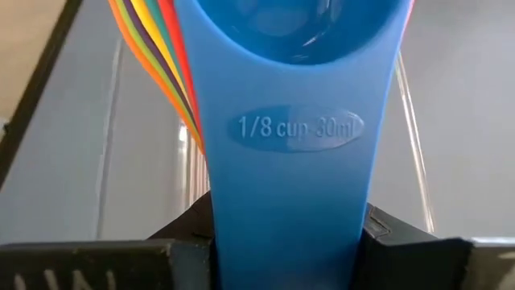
To line up on the blue handle @ 297,161, the camera view shows the gripper should go up.
